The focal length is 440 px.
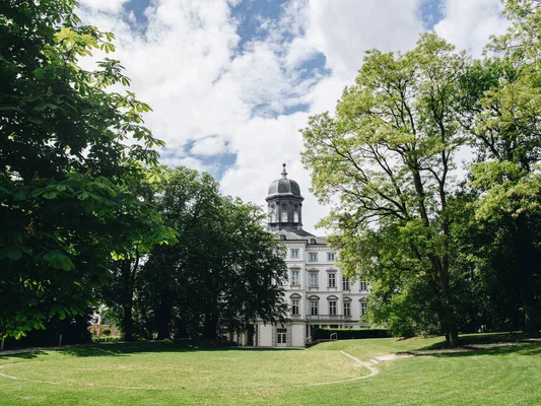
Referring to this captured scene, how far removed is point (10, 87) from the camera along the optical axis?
20.7ft

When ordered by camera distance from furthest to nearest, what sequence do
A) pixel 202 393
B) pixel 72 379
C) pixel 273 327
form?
pixel 273 327 > pixel 72 379 > pixel 202 393

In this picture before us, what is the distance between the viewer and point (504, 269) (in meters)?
22.4

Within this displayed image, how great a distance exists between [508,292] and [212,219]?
2217 cm

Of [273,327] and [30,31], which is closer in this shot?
[30,31]

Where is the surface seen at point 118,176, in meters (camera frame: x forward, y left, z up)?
(7.13, 2.47, 0.44)

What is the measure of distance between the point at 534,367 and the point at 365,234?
10108mm

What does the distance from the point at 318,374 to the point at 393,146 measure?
11.0 metres

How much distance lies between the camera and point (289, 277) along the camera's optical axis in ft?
185

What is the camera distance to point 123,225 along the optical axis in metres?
5.91

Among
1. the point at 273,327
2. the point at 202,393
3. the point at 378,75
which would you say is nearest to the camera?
the point at 202,393

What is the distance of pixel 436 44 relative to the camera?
1996cm

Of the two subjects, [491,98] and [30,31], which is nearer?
[30,31]

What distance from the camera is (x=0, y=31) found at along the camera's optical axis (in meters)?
6.79

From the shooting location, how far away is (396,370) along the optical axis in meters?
14.3

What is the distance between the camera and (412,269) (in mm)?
20635

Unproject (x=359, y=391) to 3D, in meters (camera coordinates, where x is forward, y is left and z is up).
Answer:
(10.46, -2.15, -4.52)

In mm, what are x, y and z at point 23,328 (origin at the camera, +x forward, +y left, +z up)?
(6713, 3743, -1904)

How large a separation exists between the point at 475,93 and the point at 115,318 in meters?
32.8

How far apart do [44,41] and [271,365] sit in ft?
49.1

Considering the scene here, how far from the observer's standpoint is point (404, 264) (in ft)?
68.0

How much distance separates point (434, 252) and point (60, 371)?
49.1 ft

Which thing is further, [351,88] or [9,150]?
[351,88]
